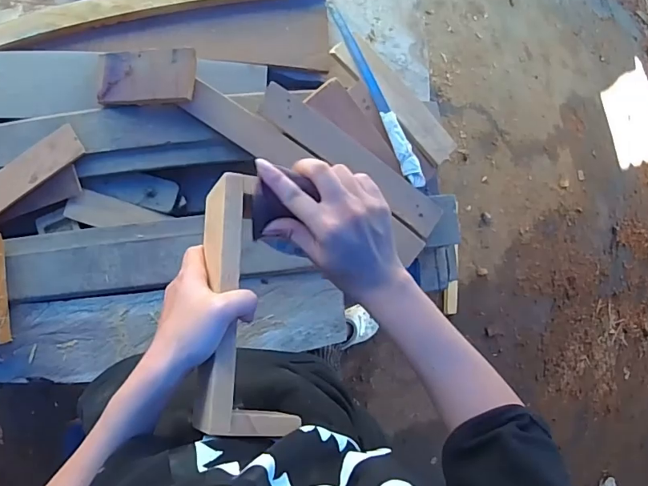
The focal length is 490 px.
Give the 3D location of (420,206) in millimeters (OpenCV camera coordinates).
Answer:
(150, -56, 748)

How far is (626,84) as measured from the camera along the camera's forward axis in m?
2.095

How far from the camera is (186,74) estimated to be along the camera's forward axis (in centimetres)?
63.4

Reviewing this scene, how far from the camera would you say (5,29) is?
1.995ft

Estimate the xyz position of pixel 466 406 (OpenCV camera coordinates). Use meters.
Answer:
(0.128, 0.136, 0.398)

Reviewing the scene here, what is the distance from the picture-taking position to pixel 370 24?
2.734ft

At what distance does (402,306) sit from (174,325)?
0.600 feet

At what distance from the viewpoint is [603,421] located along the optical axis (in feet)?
6.071

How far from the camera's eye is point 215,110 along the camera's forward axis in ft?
2.180

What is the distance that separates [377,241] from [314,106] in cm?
34.2

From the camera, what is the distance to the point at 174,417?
1.318ft

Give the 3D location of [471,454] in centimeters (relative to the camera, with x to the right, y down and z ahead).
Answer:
(12.6, 16.4, 35.8)

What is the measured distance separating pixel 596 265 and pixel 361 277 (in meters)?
1.857

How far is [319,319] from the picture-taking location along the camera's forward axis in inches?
28.08

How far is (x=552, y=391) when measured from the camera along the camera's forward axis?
173.9 cm

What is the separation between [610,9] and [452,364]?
2.684m
